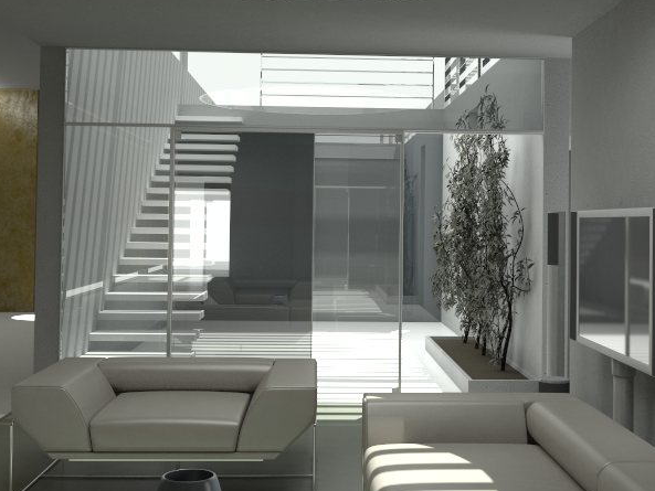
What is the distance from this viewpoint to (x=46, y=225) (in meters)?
7.56

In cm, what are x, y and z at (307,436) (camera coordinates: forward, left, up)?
(639, 13, -123)

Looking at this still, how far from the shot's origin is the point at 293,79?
756 centimetres

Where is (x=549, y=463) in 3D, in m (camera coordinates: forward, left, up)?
(3.93, -0.89, -0.87)

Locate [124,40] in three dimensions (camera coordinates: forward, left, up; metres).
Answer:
(7.19, 1.49, 1.51)

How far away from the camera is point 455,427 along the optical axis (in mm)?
4401

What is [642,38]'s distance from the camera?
526 cm

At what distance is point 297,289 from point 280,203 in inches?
26.6

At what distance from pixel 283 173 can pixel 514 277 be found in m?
2.47

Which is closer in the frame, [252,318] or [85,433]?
[85,433]

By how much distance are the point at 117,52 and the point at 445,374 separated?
4069mm

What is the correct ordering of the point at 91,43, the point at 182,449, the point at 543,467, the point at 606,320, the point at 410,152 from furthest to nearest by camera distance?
the point at 410,152 > the point at 91,43 > the point at 606,320 > the point at 182,449 > the point at 543,467

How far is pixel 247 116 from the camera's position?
756cm

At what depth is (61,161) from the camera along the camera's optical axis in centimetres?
755

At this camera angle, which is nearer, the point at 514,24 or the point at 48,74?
the point at 514,24

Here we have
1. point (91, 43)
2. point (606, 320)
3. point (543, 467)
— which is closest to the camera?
point (543, 467)

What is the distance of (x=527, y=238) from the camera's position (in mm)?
8165

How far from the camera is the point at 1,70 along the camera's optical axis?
1275 centimetres

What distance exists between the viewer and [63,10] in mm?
6199

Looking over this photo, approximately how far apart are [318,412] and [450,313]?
19.3 ft

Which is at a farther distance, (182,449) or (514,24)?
(514,24)

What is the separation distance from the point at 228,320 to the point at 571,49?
3.31 meters

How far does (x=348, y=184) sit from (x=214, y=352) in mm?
1638
